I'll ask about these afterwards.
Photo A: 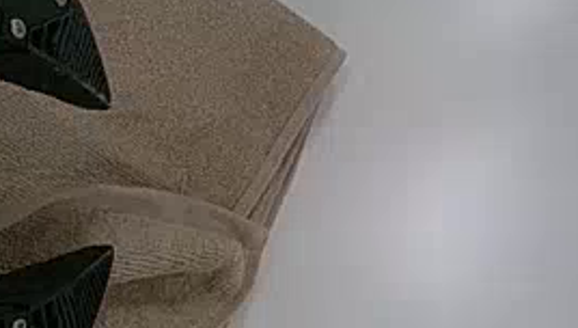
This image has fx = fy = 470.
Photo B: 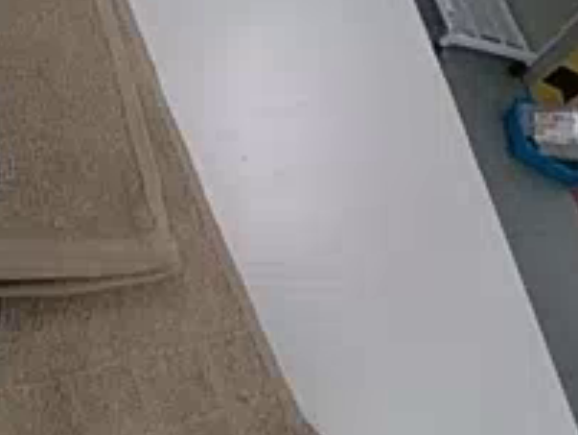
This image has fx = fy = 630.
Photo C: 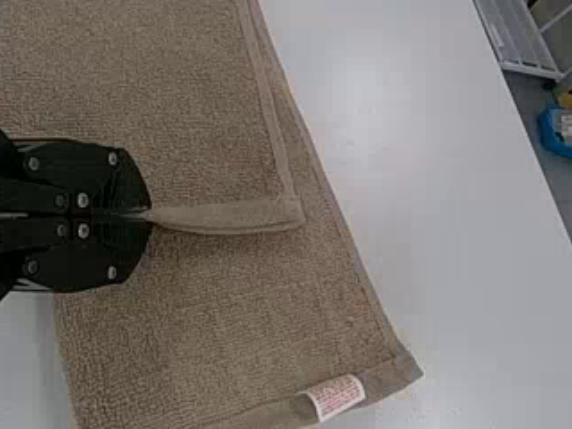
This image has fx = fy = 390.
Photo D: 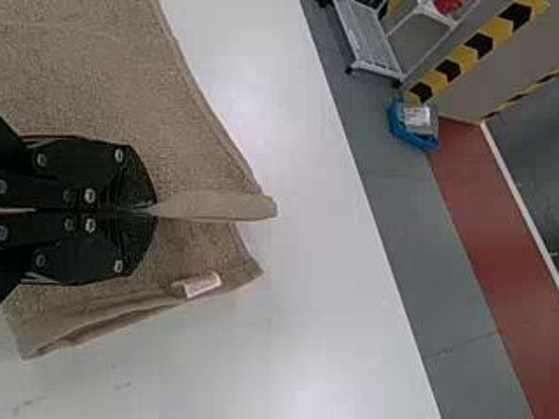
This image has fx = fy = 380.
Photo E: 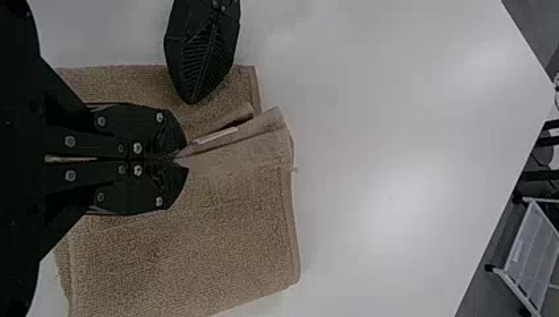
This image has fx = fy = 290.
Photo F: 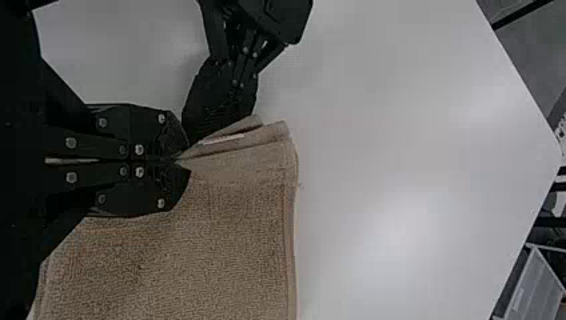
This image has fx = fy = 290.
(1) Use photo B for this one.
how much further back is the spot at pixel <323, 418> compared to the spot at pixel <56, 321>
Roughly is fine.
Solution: 5 cm
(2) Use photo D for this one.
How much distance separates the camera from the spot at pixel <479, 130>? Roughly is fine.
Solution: 273 cm
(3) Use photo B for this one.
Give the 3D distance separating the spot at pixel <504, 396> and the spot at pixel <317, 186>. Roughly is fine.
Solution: 16 cm
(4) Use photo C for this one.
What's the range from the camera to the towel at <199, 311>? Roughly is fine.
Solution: 21 cm
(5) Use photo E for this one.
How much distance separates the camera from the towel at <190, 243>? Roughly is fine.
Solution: 25 cm
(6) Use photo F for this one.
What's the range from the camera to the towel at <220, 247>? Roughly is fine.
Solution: 26 cm
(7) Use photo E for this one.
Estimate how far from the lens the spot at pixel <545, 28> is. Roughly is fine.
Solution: 237 cm
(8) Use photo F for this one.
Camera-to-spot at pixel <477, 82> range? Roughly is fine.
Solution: 48 cm
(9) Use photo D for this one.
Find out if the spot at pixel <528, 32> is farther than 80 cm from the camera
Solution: yes
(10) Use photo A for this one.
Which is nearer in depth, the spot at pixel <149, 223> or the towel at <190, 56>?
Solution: the spot at pixel <149, 223>
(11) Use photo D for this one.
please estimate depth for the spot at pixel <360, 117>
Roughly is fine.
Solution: 198 cm
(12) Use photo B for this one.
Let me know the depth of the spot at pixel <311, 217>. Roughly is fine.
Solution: 35 cm
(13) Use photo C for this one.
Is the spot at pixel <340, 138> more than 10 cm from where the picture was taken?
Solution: yes
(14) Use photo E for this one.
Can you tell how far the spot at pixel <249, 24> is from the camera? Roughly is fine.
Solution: 32 cm
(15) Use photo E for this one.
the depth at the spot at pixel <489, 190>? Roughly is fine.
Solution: 45 cm
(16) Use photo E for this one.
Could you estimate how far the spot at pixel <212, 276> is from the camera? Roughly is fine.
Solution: 25 cm
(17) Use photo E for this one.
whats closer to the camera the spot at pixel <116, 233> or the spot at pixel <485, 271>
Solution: the spot at pixel <116, 233>
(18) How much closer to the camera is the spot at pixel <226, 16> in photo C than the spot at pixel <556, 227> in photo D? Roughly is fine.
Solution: 240 cm
